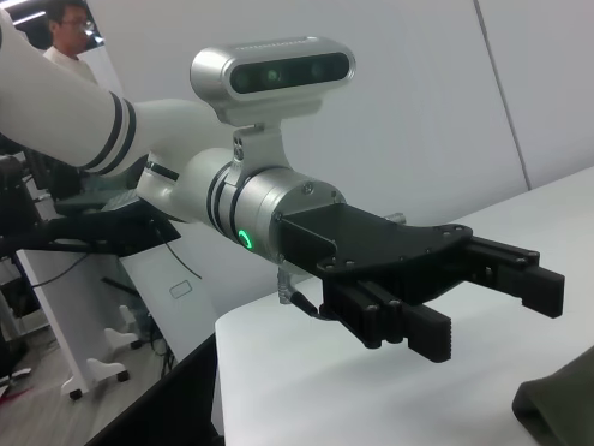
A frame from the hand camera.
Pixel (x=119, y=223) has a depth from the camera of 161.1cm.
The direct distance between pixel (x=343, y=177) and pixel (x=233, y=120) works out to 31.6cm.
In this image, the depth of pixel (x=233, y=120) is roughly 52.0cm.
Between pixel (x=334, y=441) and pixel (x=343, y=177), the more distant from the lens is pixel (x=343, y=177).
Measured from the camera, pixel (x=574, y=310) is 50.2cm away.
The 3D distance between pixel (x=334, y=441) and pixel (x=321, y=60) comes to 26.4cm.
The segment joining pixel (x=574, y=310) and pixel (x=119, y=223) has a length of 125.4cm.
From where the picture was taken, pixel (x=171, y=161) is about 62.5cm away.
